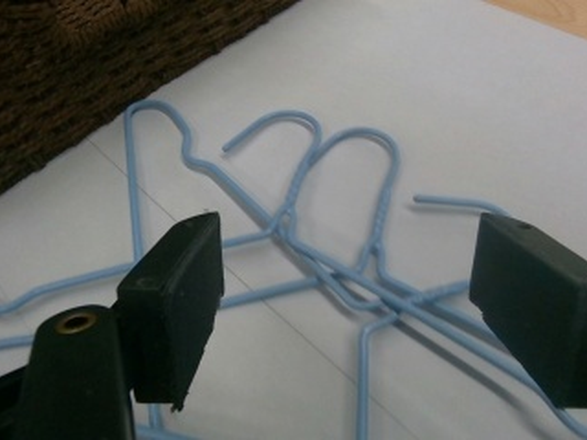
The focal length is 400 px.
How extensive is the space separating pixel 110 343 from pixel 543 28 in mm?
358

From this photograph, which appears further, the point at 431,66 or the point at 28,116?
the point at 431,66

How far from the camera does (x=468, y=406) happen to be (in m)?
0.17

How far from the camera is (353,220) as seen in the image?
224 mm

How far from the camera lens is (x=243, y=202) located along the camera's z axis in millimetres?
238

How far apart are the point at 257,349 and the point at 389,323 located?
0.07 meters

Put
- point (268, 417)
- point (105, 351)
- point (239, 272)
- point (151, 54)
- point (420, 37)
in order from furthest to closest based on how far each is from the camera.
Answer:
point (420, 37)
point (151, 54)
point (239, 272)
point (268, 417)
point (105, 351)

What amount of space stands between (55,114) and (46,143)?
2.0cm

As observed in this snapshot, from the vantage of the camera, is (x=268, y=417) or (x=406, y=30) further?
(x=406, y=30)

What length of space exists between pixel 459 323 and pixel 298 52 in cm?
22.7

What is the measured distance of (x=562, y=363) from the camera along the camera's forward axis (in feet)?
0.23

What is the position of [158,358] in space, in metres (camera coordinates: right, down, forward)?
(-0.024, 0.025, 0.072)

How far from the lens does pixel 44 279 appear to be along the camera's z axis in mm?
224

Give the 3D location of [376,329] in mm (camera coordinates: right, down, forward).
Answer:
(41, 53, 191)

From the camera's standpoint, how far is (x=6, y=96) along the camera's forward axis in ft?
0.76

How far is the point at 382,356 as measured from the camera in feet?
0.60

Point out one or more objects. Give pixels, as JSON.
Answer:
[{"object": "tangled light-blue wire hangers", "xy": [320, 257]}]

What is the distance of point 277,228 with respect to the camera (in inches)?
8.88
